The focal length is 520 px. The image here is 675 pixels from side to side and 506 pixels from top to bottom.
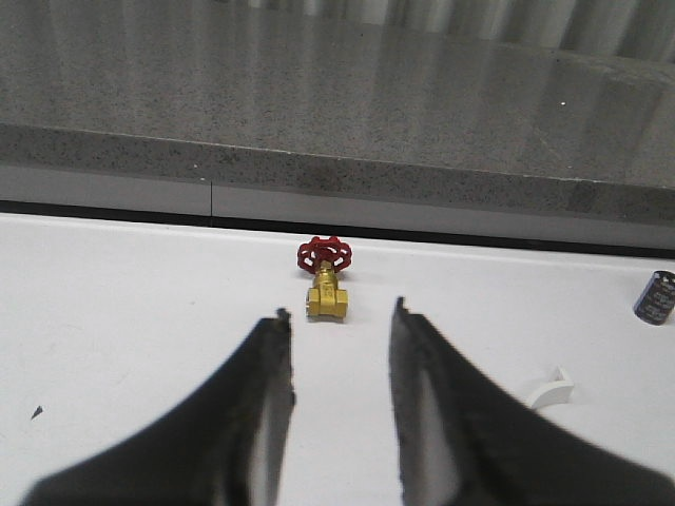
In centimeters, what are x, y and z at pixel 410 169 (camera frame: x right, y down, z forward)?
(7.2, -6.0, 51.3)

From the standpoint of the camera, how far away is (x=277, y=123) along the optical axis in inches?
21.69

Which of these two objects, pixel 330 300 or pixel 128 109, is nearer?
pixel 330 300

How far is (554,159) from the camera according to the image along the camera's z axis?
0.57m

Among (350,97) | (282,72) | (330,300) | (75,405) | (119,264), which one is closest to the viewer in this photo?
(75,405)

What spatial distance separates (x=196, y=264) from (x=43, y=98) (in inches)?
9.07

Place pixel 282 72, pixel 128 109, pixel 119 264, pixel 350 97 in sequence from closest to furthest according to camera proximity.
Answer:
pixel 119 264 < pixel 128 109 < pixel 350 97 < pixel 282 72

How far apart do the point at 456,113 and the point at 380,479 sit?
461 millimetres

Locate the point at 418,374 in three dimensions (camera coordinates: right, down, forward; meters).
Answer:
(0.015, 0.027, 0.096)

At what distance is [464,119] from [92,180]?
42.9cm

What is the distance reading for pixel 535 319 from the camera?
1.613 feet

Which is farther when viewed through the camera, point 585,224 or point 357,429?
point 585,224

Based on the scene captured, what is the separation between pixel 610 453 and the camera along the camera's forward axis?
0.218ft

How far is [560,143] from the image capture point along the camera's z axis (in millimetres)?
617

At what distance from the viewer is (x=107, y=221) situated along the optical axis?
53.1cm

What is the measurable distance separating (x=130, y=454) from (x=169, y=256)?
1.494ft

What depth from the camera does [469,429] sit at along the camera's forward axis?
72mm

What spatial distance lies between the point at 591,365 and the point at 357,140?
30.4 cm

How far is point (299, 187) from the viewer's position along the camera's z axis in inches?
20.46

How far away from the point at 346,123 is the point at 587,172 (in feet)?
0.87

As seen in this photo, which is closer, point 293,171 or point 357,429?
point 357,429

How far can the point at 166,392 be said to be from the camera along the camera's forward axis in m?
0.37

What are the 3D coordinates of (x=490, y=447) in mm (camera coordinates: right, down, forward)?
(20, 28, 67)
